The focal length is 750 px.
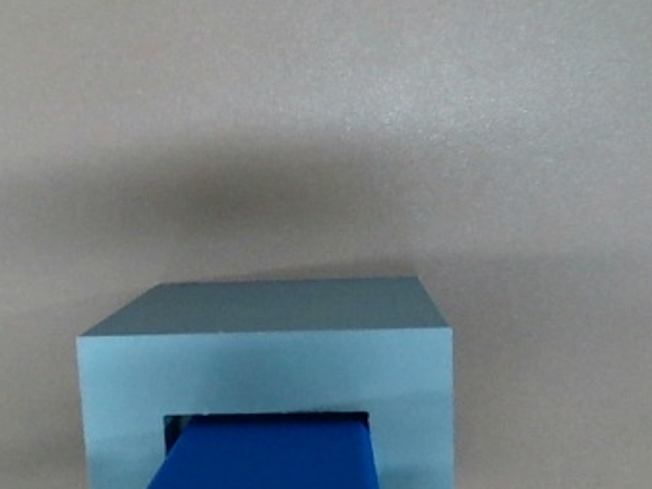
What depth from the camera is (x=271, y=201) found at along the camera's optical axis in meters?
0.257

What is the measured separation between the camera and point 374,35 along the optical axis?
251mm

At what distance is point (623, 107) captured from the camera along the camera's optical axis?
25.2 centimetres

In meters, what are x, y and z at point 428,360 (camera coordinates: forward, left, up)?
(0.181, -0.025, -0.028)

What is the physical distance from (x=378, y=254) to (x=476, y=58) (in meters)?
0.073

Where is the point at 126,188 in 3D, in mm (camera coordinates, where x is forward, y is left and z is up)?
(257, 69, 19)

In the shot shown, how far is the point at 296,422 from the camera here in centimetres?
18.1

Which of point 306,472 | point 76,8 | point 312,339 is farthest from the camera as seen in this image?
point 76,8

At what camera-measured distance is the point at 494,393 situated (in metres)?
0.261

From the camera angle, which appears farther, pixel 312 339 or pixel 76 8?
pixel 76 8

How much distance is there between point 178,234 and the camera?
0.259 meters

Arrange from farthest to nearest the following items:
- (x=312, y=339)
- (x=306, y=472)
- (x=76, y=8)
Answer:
(x=76, y=8), (x=312, y=339), (x=306, y=472)

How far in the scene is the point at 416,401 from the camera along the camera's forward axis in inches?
7.17

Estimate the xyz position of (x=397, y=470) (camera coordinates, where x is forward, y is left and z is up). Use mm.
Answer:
(184, -18, -56)

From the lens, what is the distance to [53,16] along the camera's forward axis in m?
0.253

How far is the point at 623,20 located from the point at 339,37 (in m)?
0.094

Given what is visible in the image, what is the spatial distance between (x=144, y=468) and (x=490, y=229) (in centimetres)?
13.9

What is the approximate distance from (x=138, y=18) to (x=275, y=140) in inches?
2.42

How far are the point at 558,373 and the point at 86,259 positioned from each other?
0.557 feet

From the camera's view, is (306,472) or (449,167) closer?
(306,472)

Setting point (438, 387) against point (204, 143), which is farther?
point (204, 143)

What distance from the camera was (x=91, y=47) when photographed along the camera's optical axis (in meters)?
0.253

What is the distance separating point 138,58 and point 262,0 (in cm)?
4.6
